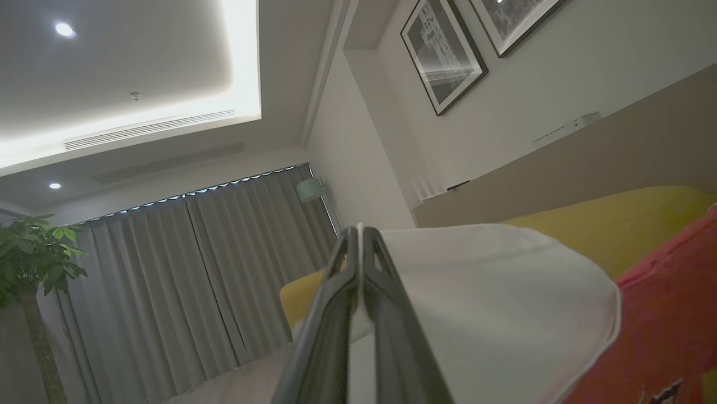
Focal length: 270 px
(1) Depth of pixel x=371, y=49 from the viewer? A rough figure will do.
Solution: Looking through the camera, pixel x=371, y=49 is about 2.02 metres away.
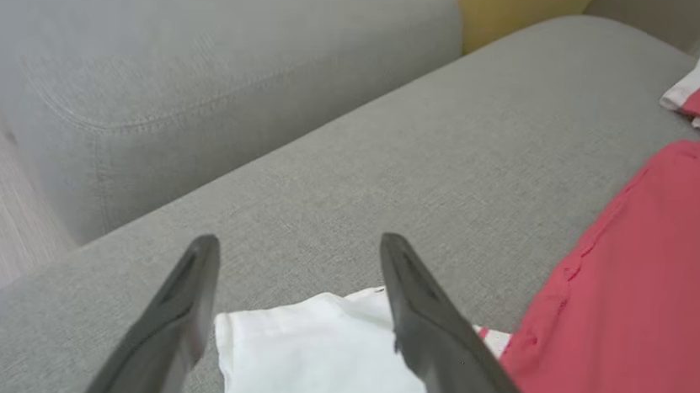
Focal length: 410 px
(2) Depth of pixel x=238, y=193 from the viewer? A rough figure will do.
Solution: Looking through the camera, pixel x=238, y=193 is about 0.28 metres away.
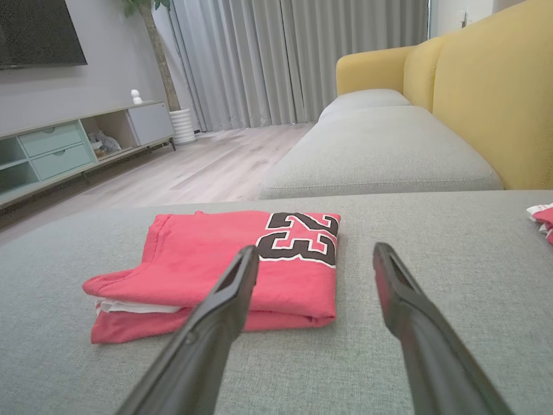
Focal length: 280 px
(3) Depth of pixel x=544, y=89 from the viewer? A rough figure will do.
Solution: Looking through the camera, pixel x=544, y=89 is about 0.45 metres away.
